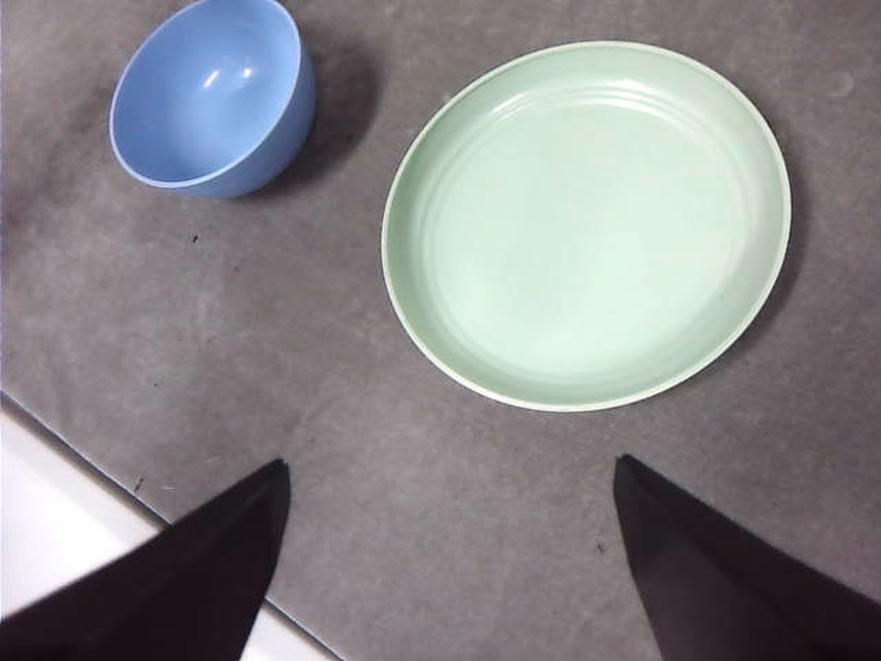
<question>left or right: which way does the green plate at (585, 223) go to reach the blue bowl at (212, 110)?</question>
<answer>left</answer>
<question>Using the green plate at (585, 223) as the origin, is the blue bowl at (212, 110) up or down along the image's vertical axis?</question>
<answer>up</answer>
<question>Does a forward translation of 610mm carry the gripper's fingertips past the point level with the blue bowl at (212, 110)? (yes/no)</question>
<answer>yes</answer>
